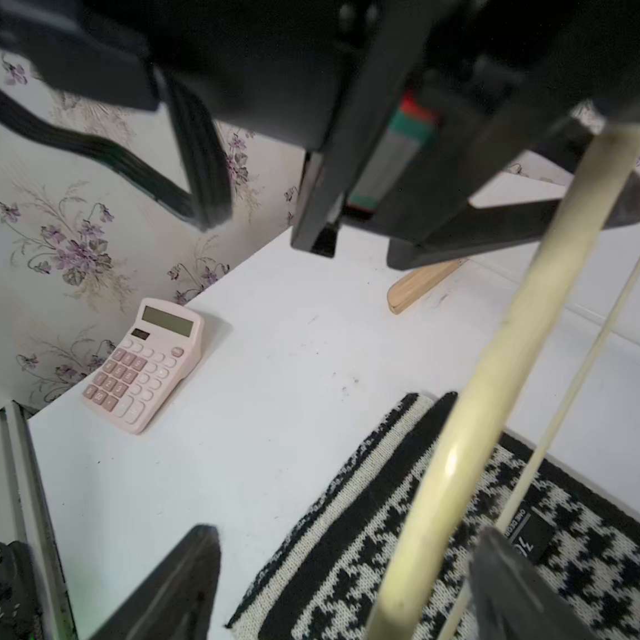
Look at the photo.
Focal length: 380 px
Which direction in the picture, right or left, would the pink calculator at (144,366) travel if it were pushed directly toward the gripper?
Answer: Right.
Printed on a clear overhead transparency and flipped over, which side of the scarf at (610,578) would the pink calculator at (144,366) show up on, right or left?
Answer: Right.
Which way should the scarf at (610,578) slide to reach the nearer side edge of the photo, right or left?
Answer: Right.
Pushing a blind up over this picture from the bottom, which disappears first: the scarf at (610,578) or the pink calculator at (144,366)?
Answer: The scarf.
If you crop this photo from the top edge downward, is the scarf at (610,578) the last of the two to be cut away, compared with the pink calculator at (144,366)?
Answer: Yes.
